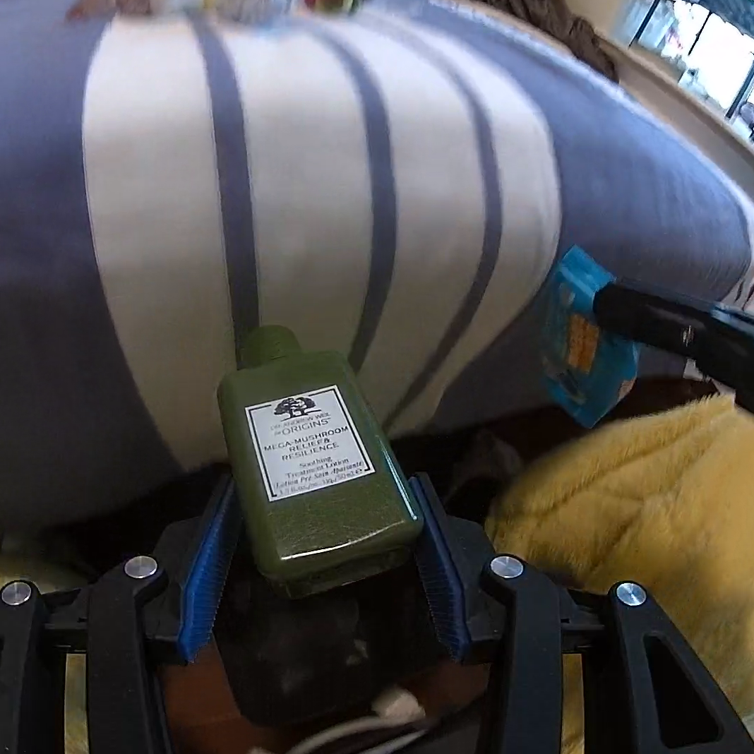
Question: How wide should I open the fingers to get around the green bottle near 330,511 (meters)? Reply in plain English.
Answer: The breadth of the green bottle near 330,511 is about 0.037 meters.

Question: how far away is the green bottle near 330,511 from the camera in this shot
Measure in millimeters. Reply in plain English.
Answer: The z-distance from the camera to the green bottle near 330,511 is 93 millimeters.

